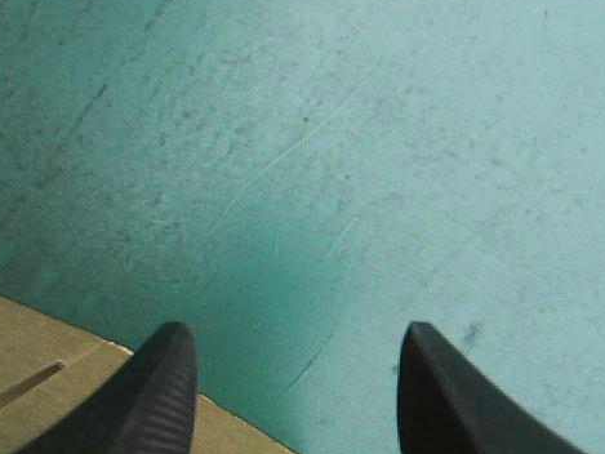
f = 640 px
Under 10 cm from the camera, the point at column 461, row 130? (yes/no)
no
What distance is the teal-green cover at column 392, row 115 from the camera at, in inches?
about 11.1 in
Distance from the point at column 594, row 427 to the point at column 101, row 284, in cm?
about 22.6 cm
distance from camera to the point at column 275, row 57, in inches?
about 11.0 in
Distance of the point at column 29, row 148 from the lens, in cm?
about 27.2 cm
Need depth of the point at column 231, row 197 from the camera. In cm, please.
about 27.9 cm
